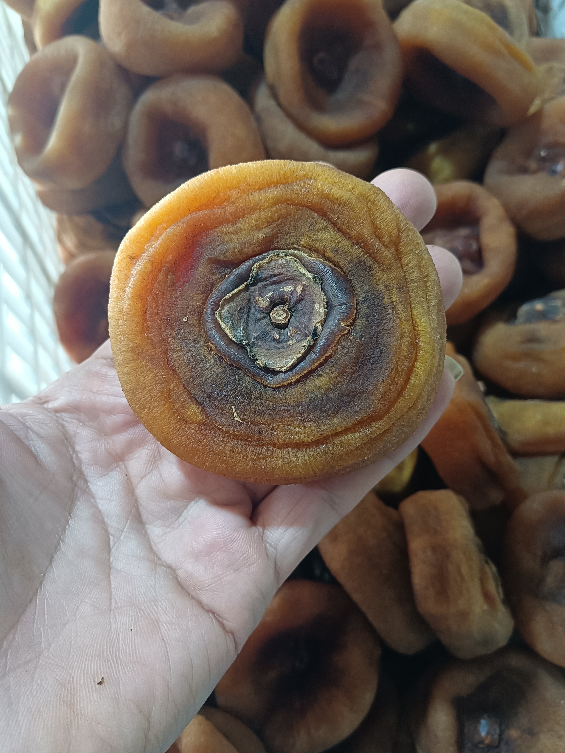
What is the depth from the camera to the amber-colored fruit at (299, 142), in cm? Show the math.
Edges: (253, 107), (371, 171)
Actual size parallel to the image plane ≈ 7.4 cm
Size in the image = √((371 − 253)² + (171 − 107)²) = 134 px
Focal length ≈ 590 px
Distance from the camera = focal length × actual size ÷ size in the image = 590 × 7.4 ÷ 134 = 32.6 cm
